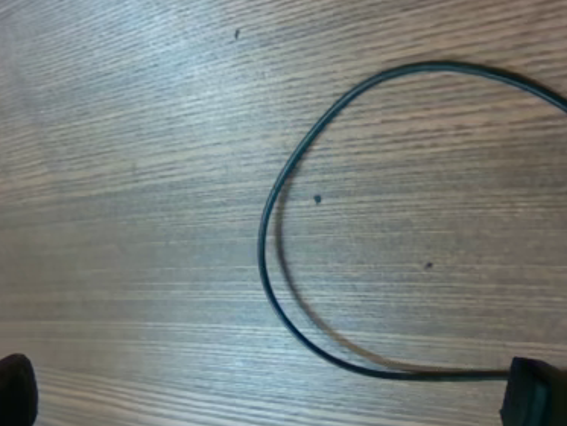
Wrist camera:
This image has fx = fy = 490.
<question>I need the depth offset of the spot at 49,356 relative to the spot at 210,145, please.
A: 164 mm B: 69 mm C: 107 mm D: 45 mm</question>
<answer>C</answer>
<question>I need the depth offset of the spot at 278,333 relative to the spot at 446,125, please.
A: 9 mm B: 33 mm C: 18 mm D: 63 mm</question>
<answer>D</answer>
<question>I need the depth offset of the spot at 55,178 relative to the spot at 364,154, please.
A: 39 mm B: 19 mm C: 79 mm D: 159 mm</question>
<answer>C</answer>
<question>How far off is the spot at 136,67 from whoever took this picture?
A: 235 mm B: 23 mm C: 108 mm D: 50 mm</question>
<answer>A</answer>
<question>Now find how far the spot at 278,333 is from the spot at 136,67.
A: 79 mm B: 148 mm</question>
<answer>B</answer>
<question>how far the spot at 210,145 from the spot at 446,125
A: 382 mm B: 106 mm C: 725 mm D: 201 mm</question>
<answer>B</answer>
